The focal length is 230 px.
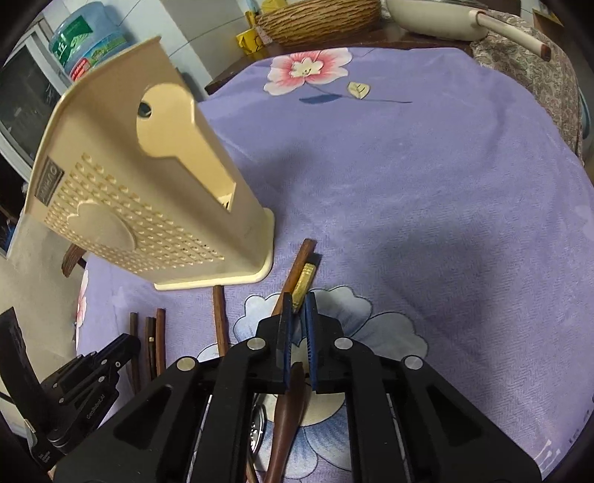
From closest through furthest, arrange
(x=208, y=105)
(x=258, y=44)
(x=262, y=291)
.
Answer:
1. (x=262, y=291)
2. (x=208, y=105)
3. (x=258, y=44)

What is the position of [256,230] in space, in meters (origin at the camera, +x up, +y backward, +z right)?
(0.006, -0.154, -0.027)

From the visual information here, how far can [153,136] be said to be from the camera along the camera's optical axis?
0.113 metres

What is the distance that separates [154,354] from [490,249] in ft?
0.874

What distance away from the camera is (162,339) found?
0.161 m

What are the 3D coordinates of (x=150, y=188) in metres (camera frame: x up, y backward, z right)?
(0.020, -0.076, -0.058)

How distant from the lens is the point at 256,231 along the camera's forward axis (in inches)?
6.05

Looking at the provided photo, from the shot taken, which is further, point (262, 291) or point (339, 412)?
point (262, 291)

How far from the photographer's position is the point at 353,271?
0.136 metres

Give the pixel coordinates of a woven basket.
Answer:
(319, 18)

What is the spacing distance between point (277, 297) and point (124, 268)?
13.9cm

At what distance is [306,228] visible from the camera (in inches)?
6.49

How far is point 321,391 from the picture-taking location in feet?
0.212

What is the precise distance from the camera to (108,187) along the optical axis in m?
0.069

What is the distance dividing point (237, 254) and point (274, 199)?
0.072 m

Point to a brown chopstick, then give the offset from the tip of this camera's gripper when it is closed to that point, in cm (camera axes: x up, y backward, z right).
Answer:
[297,268], offset (1.8, -1.5, -0.1)

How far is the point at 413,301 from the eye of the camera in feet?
0.367

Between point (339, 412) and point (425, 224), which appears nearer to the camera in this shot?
point (339, 412)

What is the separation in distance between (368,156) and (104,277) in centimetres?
38.0

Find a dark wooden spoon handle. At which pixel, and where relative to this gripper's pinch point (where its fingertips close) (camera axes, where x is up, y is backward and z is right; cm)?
(287, 415), offset (-6.0, 3.1, -0.6)
